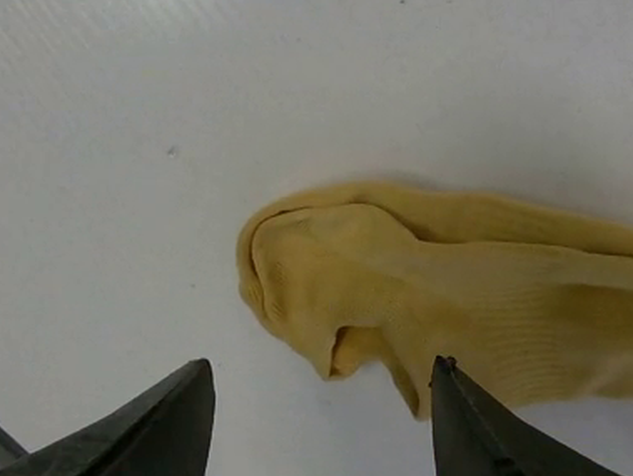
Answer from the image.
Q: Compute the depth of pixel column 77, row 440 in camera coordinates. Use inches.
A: 3.8 in.
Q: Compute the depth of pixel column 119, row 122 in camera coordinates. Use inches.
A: 8.0 in.
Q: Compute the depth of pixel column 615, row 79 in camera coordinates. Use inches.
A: 6.9 in.
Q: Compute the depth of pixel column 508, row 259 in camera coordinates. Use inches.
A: 6.8 in.
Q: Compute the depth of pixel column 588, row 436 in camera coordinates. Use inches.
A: 8.6 in.
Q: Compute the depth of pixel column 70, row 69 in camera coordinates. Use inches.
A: 7.8 in.
